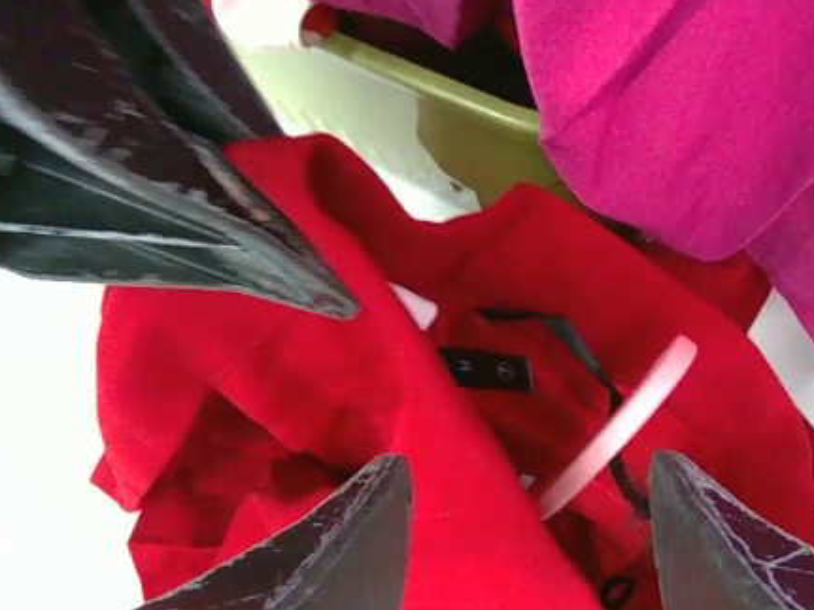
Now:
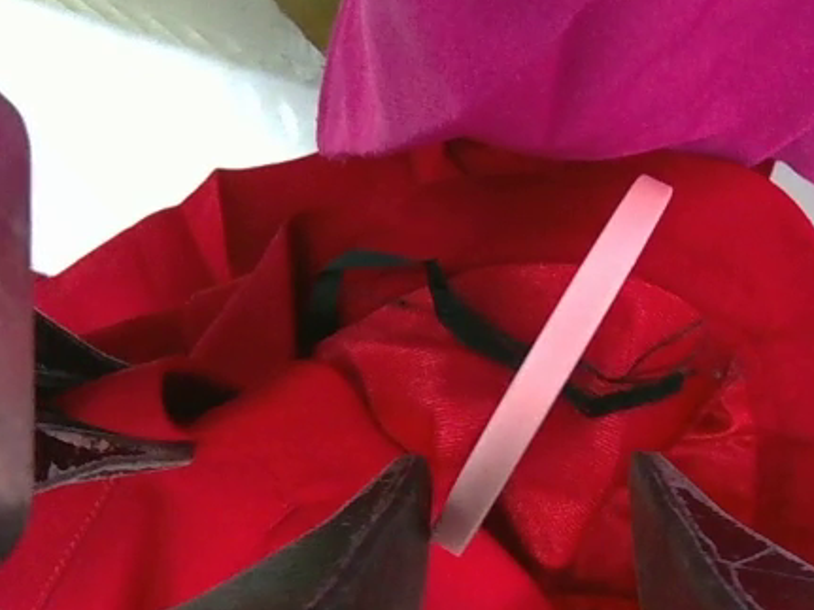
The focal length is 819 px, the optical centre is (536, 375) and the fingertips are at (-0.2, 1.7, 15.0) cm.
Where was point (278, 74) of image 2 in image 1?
[420, 185]
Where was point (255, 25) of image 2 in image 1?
[410, 148]
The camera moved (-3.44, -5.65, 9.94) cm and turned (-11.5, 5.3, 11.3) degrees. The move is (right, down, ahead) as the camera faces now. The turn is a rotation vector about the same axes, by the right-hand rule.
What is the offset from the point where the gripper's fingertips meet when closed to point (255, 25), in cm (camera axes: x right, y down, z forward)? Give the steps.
Match in image 1: (410, 148)
Lens distortion: small, but the shift is too small to rely on once the turn is undone
Depth by eye: about 26.4 cm
Right of the camera = (x - centre x) * depth / focal length = (255 - 536) * 26.4 / 819 = -9.1 cm
Down from the camera = (y - centre y) * depth / focal length = (25 - 375) * 26.4 / 819 = -11.3 cm
From the fingertips = (right, down, depth) - fingertips = (-9.1, -11.3, 26.4) - (-0.2, 1.7, 15.0) = (-8.9, -13.0, 11.4) cm
Between the fingers? no
